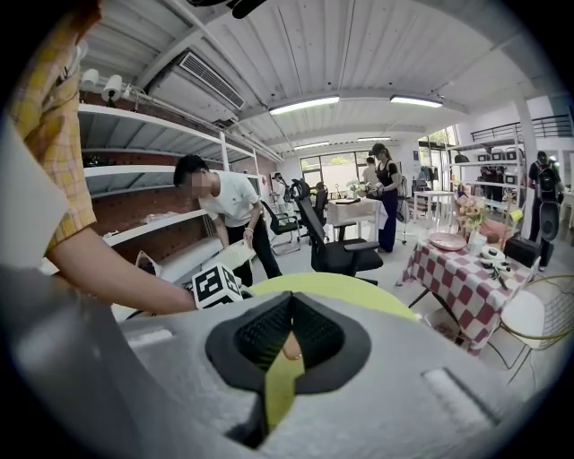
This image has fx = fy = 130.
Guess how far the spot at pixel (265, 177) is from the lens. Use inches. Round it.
124 in

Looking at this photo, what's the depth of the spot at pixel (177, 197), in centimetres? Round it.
151 cm

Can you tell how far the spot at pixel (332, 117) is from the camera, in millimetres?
2982 mm

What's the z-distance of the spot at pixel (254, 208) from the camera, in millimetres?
1077 mm

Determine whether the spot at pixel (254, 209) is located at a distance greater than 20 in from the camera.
yes

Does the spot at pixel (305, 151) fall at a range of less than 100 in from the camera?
no

